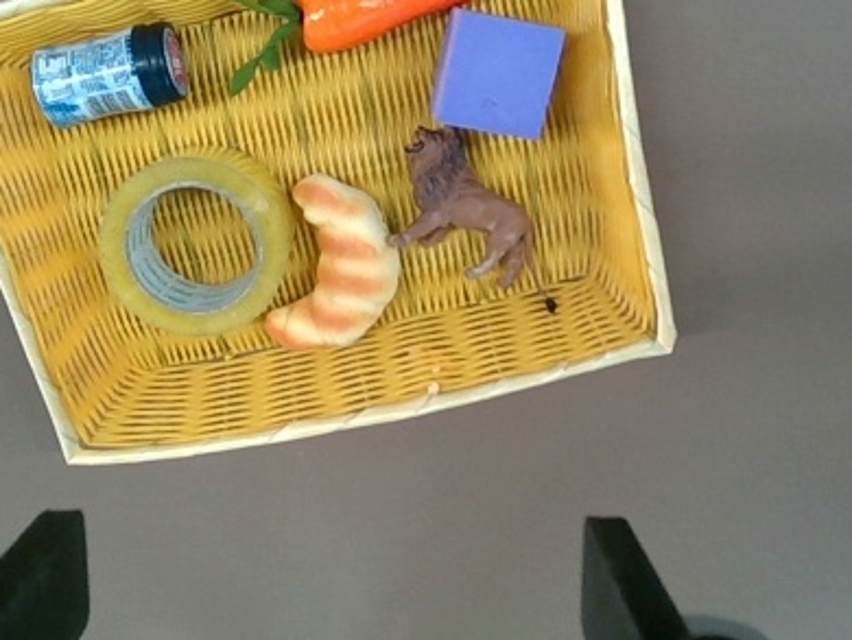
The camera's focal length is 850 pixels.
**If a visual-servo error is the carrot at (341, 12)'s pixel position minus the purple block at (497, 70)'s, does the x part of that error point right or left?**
left

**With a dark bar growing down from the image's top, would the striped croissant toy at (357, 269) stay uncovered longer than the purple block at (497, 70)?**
yes

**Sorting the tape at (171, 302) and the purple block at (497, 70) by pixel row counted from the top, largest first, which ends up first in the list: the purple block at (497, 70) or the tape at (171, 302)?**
the tape

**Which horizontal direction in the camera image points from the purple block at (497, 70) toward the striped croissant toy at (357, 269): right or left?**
left

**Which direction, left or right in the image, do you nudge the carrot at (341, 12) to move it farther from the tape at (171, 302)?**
right

